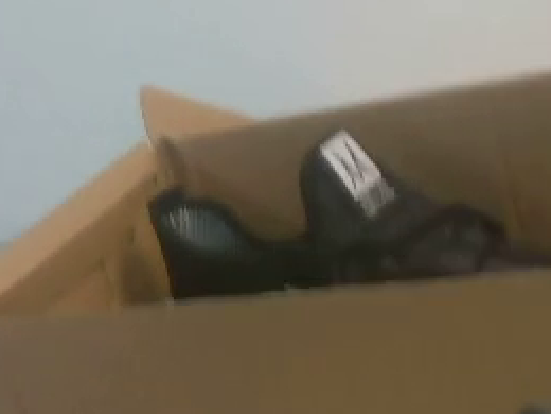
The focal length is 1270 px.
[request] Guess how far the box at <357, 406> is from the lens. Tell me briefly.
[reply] The box at <357, 406> lies at roughly 45.7cm from the camera.
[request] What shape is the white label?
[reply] Roughly rectangular
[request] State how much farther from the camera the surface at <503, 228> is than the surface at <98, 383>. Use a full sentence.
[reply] The difference in camera distance, the surface at <503, 228> minus the surface at <98, 383>, is 9.6cm.
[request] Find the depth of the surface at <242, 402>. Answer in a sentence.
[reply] The camera's distance to the surface at <242, 402> comes out to 47.6cm.
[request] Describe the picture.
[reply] A blurry view of an open brown cardboard box holding black items, one with a white label, against a pale bluish-grey background.
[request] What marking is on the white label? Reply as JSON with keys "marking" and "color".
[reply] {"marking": "bold slanted strokes", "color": "black"}
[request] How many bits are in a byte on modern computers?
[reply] Eight bits
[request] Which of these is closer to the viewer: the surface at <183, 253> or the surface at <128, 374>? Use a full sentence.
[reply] From the camera's viewpoint, the closer of the surface at <183, 253> and the surface at <128, 374> is the surface at <128, 374>.
